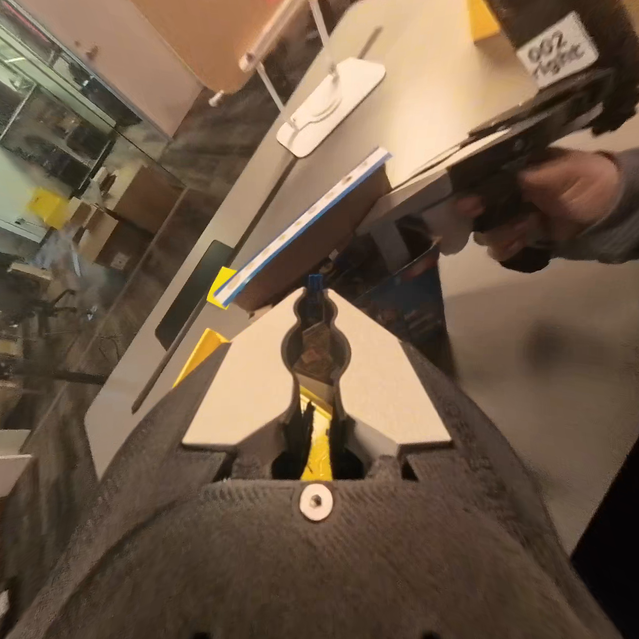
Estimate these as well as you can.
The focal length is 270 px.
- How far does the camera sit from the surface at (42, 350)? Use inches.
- 123.9 inches
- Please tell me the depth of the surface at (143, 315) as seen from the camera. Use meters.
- 2.148 meters
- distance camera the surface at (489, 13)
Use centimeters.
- 38.2 centimeters
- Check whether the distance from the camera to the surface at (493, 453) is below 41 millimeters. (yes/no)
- No
